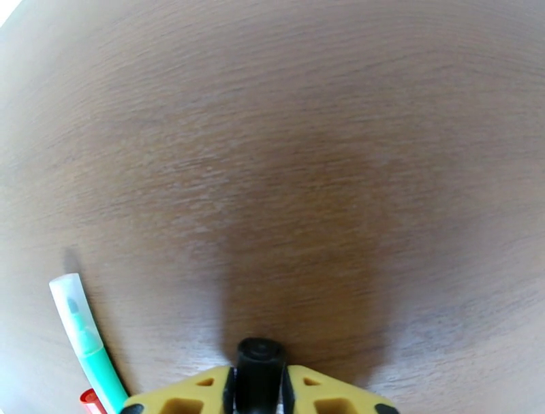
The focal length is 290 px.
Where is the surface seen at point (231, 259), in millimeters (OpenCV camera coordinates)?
(-11, 10, 90)

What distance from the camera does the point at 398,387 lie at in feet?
0.283

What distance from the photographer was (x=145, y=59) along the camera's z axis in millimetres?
84

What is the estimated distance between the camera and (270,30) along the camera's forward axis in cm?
7.4

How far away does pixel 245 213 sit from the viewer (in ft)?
0.283

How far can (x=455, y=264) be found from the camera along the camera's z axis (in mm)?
75

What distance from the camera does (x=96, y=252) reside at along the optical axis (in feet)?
0.339

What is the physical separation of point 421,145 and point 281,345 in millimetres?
75

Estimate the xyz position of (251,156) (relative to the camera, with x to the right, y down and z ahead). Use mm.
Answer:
(-4, -21, 83)

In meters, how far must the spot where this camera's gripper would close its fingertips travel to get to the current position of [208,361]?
0.027

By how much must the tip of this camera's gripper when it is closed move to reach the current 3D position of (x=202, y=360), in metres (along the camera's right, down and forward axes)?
(-0.027, 0.002, 0.011)

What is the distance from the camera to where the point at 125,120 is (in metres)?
0.090

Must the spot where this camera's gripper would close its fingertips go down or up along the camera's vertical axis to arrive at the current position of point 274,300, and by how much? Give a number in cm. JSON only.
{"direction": "up", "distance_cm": 2.6}

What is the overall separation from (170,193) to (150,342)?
6.3 cm

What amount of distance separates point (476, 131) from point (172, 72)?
0.101 m

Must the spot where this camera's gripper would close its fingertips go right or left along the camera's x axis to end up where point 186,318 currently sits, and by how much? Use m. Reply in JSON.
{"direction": "left", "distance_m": 0.031}

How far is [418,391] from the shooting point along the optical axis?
0.085 meters

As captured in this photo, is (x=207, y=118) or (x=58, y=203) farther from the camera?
(x=58, y=203)

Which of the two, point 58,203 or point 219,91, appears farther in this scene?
point 58,203

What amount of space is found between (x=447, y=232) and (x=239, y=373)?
7.7 centimetres

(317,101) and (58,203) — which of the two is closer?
(317,101)

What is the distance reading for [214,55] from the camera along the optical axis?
0.079 m

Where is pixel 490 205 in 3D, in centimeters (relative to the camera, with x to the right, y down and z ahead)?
(7.2, -0.8, 6.9)

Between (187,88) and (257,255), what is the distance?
0.059 metres

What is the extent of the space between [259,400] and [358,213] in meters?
0.066
